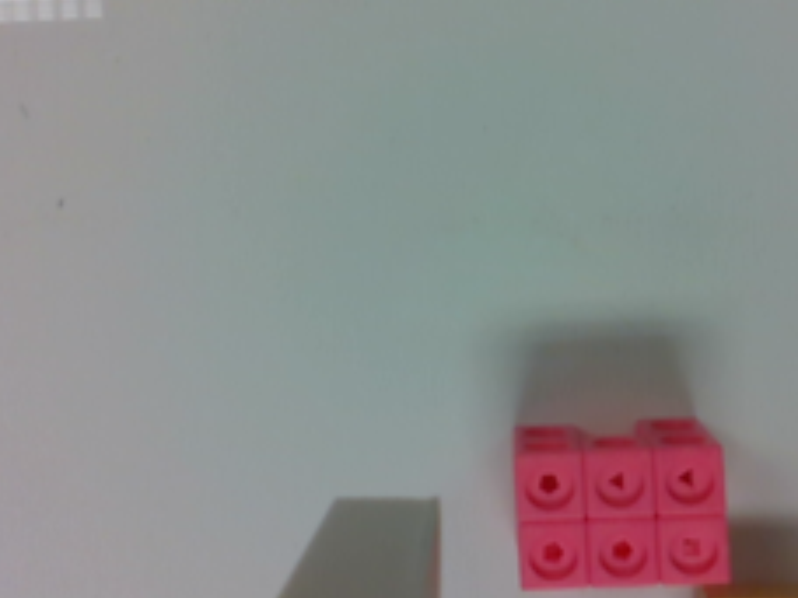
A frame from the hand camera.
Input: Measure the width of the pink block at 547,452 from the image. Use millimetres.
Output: 19 millimetres.
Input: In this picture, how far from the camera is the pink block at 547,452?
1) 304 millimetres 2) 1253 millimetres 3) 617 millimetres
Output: 1)
